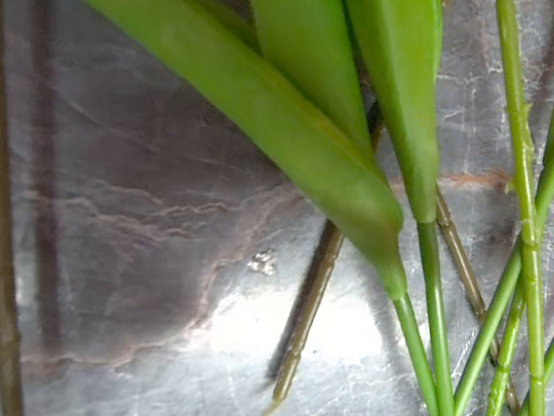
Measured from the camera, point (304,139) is 0.100 metres away.
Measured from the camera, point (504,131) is 0.138 metres away.
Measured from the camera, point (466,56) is 0.129 metres away.
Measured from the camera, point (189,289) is 0.134 metres away.
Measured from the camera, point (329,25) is 0.094 metres away.
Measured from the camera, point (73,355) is 0.133 metres away.
